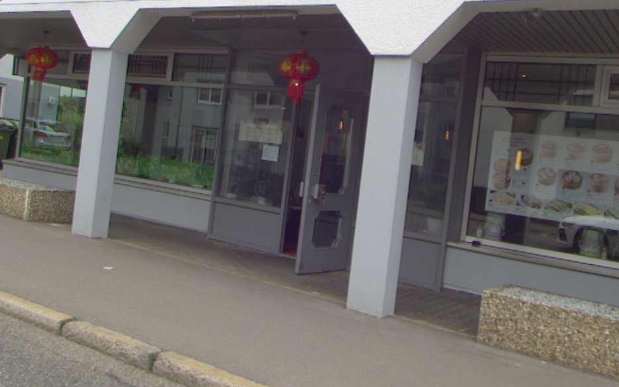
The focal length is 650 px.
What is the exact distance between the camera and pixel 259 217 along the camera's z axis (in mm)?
10138

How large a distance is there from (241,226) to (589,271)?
512 centimetres

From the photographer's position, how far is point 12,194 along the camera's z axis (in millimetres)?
9618

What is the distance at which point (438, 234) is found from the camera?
882cm

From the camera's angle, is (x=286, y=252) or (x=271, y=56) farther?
(x=271, y=56)

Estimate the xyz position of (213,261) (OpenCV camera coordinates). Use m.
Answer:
(-1.21, 0.82, 8.36)

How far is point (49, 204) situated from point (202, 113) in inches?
347

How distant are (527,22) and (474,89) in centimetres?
258

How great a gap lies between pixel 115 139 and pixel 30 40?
602 cm

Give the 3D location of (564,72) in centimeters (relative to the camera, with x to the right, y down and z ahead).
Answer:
(342, -155, 865)

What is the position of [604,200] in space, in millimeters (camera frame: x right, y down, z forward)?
(3498, 75, 7732)

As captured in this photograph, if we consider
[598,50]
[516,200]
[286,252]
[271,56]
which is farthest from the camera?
[271,56]

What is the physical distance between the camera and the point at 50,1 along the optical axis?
363 inches

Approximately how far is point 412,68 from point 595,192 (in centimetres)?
310

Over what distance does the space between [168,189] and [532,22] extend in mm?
7248

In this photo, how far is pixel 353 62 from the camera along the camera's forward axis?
30.3ft

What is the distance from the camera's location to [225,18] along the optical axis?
7645mm

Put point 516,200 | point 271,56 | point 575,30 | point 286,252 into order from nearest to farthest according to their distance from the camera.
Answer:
1. point 575,30
2. point 516,200
3. point 286,252
4. point 271,56

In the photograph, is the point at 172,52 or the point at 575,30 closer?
the point at 575,30

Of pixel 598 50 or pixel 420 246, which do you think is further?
pixel 420 246

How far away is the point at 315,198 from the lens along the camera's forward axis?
825cm

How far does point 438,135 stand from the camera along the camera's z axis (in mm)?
8537

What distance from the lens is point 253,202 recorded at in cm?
1074
